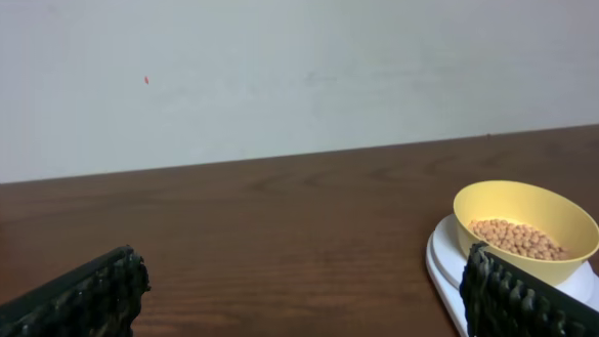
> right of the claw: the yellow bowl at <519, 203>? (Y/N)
Y
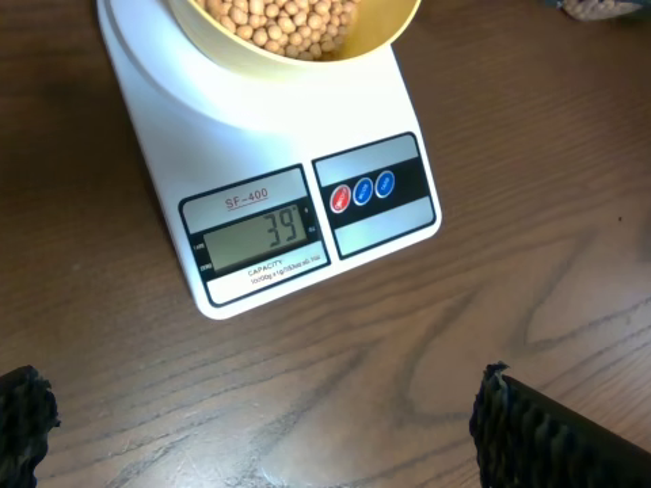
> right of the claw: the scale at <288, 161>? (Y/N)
Y
